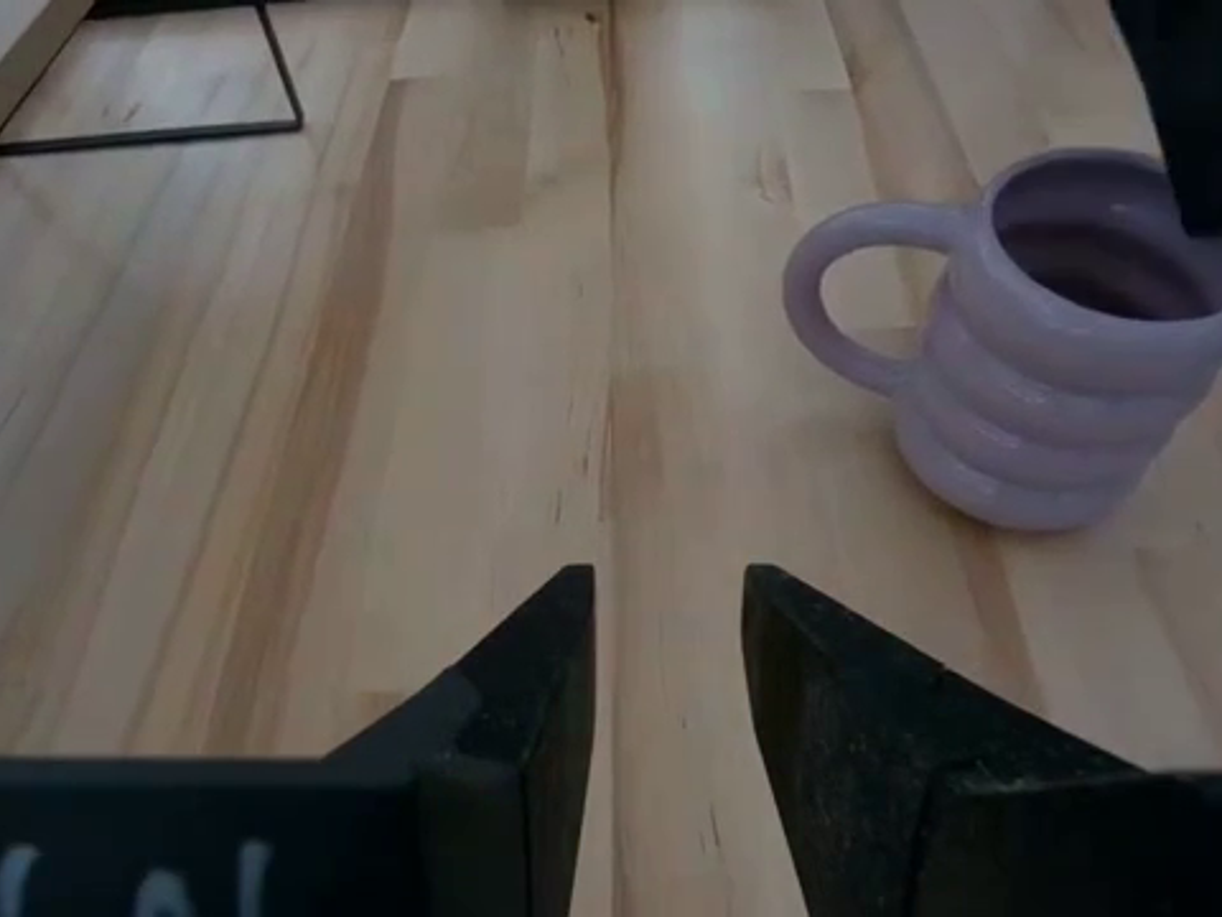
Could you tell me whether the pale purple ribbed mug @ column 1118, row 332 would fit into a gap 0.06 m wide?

no

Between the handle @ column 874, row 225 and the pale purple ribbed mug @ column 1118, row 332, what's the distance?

0.076 m

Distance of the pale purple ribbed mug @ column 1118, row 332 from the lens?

0.218 m

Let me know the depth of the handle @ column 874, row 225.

0.256 m

